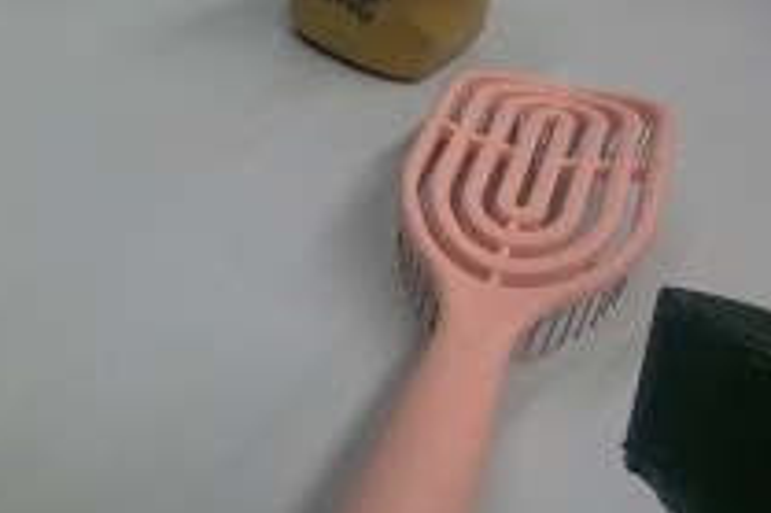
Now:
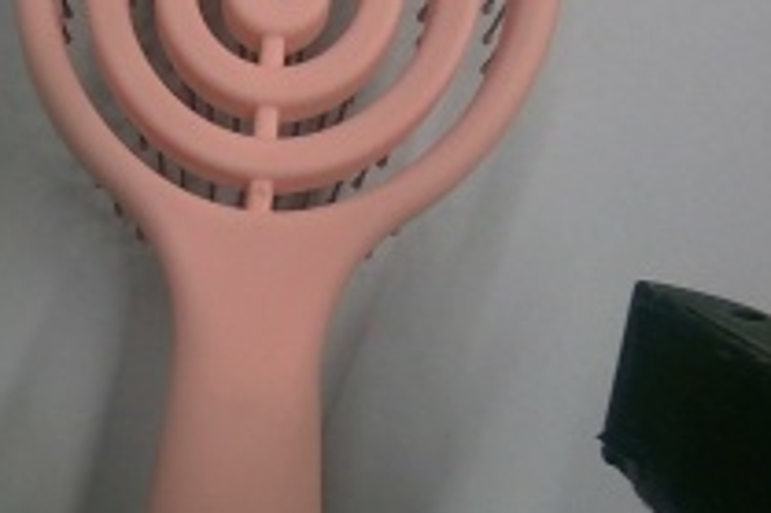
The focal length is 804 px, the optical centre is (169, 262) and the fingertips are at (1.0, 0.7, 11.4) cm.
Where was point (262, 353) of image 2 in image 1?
[481, 339]
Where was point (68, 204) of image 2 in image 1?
[381, 295]
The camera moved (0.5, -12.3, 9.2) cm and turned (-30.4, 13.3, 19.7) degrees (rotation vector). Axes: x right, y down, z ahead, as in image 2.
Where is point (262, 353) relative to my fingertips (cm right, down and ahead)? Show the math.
Match in image 1: (481, 339)
Lens distortion: small
Corrected for the turn = (481, 339) rotated by (30.4, -13.3, -19.7) degrees = (236, -185)
Parallax in y = -185 − 353 = -538 px
Pixels from centre = -185 − 262 = -447 px
Depth = (focal length × move down − pixels from centre × move ahead) / parallax = (804 × (-12.3) − (-447) × 9.2) / (-538) = (-9889.2 − (-4112.4)) / (-538) = -5776.8 / (-538) = 10.7 cm
Right of the camera = (x − centre x) × depth / focal length = (262 − 169) × 10.7 / 804 = 1.2 cm
Down from the camera = (y − centre y) × depth / focal length = (353 − 262) × 10.7 / 804 = 1.2 cm
From the fingertips = (right, down, depth) − fingertips = (1.2, 1.2, 10.7) − (1.0, 0.7, 11.4) = (0.2, 0.5, -0.7) cm
Is that point where the fingertips would close? yes
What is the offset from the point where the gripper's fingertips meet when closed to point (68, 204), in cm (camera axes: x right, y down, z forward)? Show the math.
Match in image 1: (381, 295)
Lens distortion: small
Corrected for the turn = (381, 295) rotated by (30.4, -13.3, -19.7) degrees = (124, -205)
Parallax in y = -205 − 204 = -409 px
Pixels from centre = -205 − 262 = -467 px
Depth = (focal length × move down − pixels from centre × move ahead) / parallax = (804 × (-12.3) − (-467) × 9.2) / (-409) = (-9889.2 − (-4296.4)) / (-409) = -5592.8 / (-409) = 13.7 cm
Right of the camera = (x − centre x) × depth / focal length = (68 − 169) × 13.7 / 804 = -1.7 cm
Down from the camera = (y − centre y) × depth / focal length = (204 − 262) × 13.7 / 804 = -1.0 cm
From the fingertips = (right, down, depth) − fingertips = (-1.7, -1.0, 13.7) − (1.0, 0.7, 11.4) = (-2.7, -1.7, 2.3) cm
Is that point where the fingertips would close? no
